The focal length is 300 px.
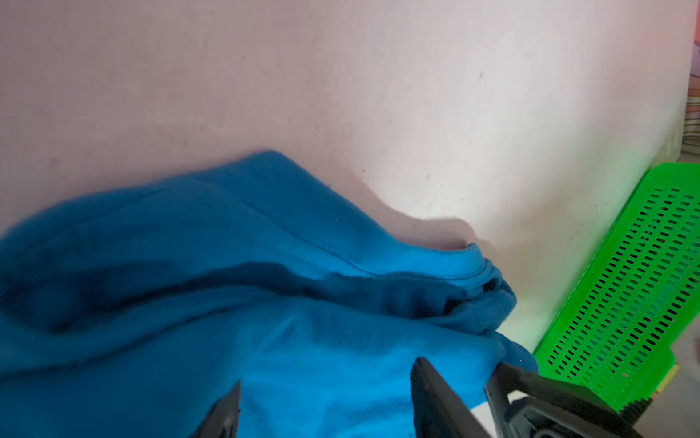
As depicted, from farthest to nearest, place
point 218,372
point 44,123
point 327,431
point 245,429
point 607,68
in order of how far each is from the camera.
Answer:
point 607,68 → point 327,431 → point 245,429 → point 218,372 → point 44,123

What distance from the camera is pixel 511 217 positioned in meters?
0.20

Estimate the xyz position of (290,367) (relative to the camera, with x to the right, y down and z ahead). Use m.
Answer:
(-0.020, 0.046, 0.100)

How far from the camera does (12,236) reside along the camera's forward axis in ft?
0.17

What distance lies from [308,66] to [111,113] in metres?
0.04

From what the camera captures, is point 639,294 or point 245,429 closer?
point 245,429

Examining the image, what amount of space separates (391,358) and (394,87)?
0.314ft

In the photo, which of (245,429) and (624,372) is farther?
(624,372)

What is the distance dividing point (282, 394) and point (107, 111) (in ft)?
0.32

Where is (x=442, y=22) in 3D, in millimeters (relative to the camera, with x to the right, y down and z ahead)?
(29, -58, 95)

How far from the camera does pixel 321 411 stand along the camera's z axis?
0.12 m

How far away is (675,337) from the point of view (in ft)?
1.11

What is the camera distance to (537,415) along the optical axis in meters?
0.15

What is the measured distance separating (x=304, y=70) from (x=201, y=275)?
56mm

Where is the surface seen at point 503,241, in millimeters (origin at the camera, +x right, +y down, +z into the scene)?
(98, 13, 203)

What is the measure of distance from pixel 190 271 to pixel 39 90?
44 mm

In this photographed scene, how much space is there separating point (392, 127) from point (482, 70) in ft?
0.15

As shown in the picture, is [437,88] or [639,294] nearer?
[437,88]

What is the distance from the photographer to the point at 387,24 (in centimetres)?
8.4

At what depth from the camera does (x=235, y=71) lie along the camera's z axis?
0.07m

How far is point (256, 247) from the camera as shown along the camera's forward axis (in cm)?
8.0

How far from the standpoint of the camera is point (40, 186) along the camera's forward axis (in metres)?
0.05

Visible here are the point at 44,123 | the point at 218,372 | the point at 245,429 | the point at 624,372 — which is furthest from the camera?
the point at 624,372
